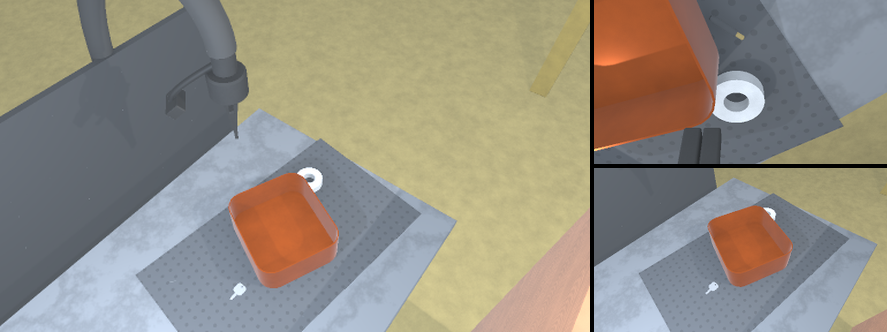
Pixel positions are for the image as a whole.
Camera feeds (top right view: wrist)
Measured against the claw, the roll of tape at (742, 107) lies right.
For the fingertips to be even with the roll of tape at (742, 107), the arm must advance 21 cm.
